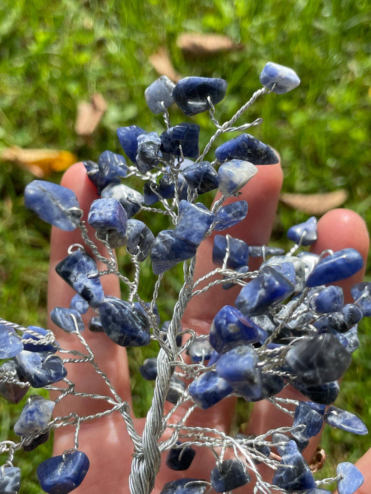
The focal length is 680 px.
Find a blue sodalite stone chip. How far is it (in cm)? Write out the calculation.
Pixel: (318, 359)
Endpoints: (286, 360), (351, 357)
Apparent span = sqrt((351 - 286)^2 + (360 - 357)^2) = 65 px
True span ≈ 1.2 cm
Depth = focal length * true span / apparent span = 680 * 1.2 / 65 = 12.6 cm
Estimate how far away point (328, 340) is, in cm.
12.5
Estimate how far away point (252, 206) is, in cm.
17.2
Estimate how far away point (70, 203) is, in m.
0.14
